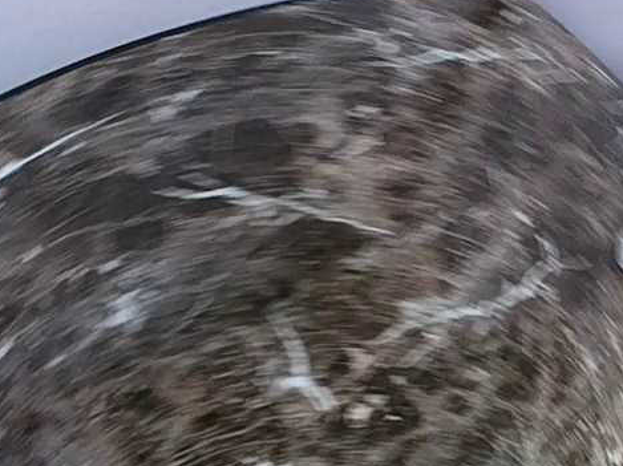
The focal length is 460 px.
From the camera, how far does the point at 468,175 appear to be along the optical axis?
0.380 m

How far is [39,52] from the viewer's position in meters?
0.350

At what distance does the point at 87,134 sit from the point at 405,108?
0.279 m

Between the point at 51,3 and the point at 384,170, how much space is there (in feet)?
1.072

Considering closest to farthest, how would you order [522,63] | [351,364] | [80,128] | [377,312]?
1. [351,364]
2. [377,312]
3. [80,128]
4. [522,63]

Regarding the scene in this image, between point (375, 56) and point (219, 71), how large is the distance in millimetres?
159

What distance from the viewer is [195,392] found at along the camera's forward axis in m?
0.253

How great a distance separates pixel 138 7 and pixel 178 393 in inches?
13.88

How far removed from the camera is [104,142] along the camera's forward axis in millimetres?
328

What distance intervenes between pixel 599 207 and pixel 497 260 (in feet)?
0.550

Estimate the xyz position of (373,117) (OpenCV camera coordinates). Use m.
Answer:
(0.056, -0.102, 0.392)

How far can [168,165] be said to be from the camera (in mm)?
327

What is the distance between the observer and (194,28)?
0.414 metres

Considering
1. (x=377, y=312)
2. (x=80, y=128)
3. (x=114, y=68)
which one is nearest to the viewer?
(x=377, y=312)

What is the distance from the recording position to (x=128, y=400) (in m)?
0.242

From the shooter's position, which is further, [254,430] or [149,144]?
[149,144]

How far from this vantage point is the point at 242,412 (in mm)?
253

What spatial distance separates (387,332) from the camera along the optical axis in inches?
11.64

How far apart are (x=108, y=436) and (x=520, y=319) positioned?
0.298 m

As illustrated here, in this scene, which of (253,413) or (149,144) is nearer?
(253,413)

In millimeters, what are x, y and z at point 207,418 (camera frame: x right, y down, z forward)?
(-60, 109, 247)

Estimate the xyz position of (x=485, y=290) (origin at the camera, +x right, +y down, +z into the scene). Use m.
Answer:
(0.132, 0.042, 0.327)

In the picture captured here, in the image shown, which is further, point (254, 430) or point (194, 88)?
point (194, 88)
